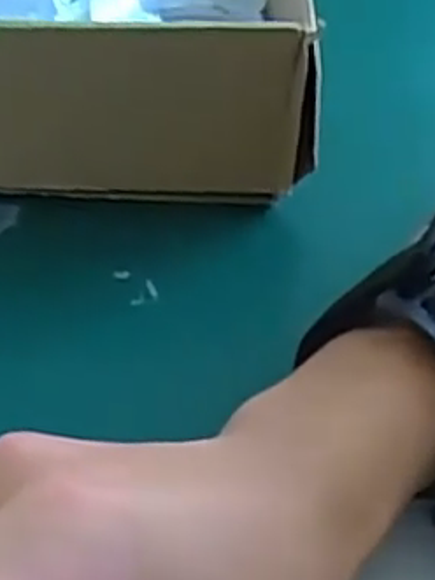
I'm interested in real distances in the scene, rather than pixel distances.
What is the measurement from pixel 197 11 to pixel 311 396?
25.7 cm

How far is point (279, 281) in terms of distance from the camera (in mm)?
401

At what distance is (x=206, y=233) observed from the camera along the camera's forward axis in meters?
0.394

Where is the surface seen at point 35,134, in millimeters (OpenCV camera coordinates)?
(-67, -58, 371)

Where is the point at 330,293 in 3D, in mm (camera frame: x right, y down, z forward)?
(45, 2, 410)

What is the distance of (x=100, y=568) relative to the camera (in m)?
0.174

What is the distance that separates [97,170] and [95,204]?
1.5 centimetres

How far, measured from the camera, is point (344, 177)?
46.6 cm

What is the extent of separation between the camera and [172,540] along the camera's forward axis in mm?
186

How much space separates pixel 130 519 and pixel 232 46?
0.207 metres

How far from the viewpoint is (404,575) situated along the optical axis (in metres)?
0.271

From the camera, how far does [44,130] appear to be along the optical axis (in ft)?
1.211

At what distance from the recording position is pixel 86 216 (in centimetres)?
39.0

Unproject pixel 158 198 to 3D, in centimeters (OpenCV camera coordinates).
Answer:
(-2.3, -3.5, 39.2)

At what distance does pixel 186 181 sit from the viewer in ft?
1.268
